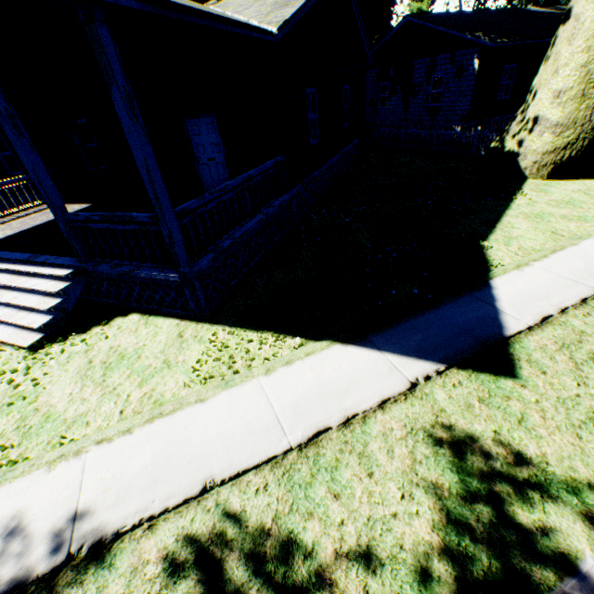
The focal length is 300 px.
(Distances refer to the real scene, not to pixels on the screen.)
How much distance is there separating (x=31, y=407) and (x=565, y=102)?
15.5 metres

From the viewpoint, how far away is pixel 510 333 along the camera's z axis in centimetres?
444

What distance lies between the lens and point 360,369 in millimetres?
4184

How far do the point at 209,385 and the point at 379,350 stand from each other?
257cm

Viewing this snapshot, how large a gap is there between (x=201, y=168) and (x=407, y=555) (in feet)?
33.8

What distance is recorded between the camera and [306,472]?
311 centimetres

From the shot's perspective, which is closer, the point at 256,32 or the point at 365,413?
the point at 365,413

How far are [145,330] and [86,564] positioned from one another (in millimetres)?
3630

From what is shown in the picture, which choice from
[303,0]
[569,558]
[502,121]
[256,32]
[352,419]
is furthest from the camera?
[502,121]

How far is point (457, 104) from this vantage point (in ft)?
56.8

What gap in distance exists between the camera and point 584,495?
2.69m

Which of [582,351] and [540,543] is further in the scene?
[582,351]

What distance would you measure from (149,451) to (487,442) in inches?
150

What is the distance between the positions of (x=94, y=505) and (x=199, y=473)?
1.08 meters

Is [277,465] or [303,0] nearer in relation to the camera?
[277,465]

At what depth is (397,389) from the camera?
3.85 metres

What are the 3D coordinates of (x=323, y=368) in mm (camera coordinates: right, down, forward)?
(381, 1035, 4273)

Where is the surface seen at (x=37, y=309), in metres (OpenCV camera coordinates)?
(-5.29, 0.26, 6.05)

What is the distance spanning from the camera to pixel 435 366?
4094 millimetres

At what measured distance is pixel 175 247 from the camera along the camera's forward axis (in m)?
4.87

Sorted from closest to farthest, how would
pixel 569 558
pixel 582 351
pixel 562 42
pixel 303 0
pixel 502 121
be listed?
pixel 569 558
pixel 582 351
pixel 303 0
pixel 562 42
pixel 502 121

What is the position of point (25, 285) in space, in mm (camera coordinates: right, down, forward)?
(-5606, -240, 6133)

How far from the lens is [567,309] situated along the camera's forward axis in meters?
4.73
